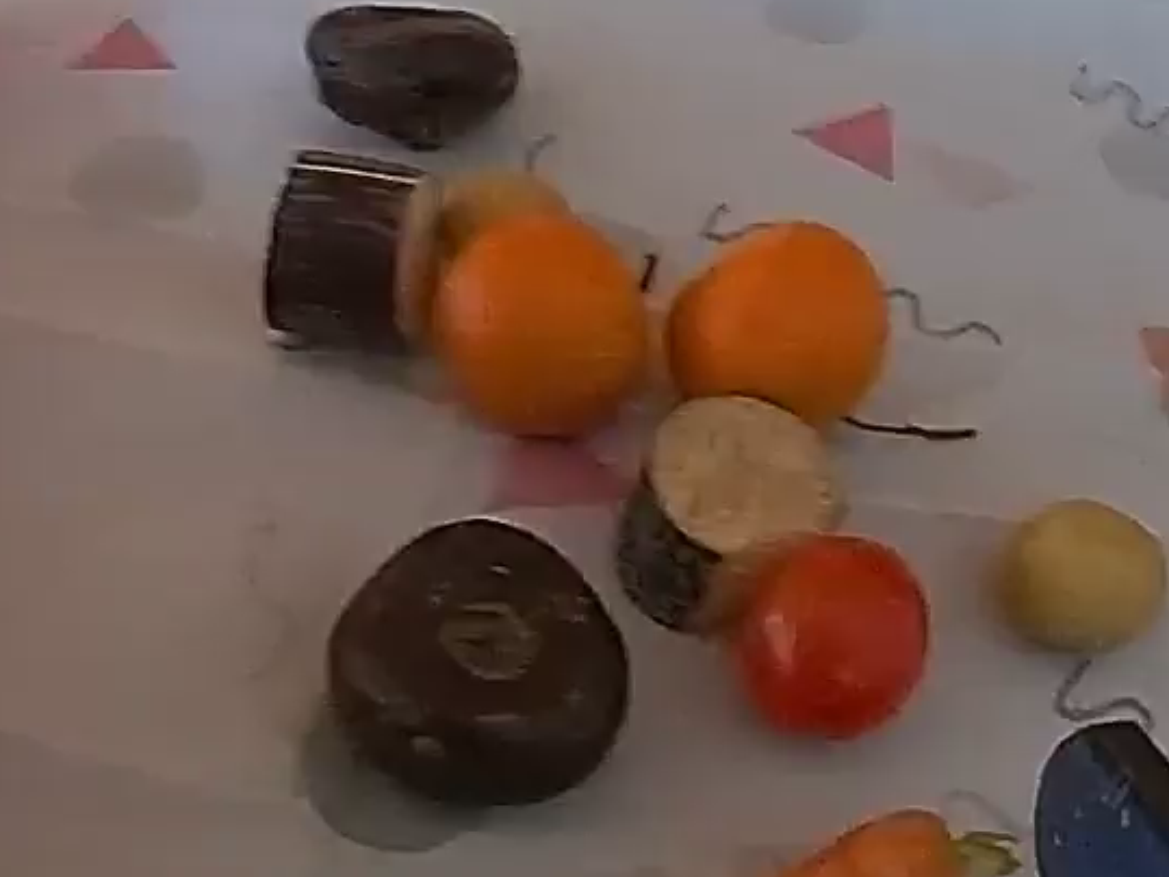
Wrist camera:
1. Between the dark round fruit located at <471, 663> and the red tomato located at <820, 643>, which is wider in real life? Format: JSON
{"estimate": "dark round fruit"}
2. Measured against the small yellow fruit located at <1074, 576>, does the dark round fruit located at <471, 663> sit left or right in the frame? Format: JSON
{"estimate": "left"}
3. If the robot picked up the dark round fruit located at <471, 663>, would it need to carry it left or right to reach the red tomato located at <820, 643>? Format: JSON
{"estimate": "right"}
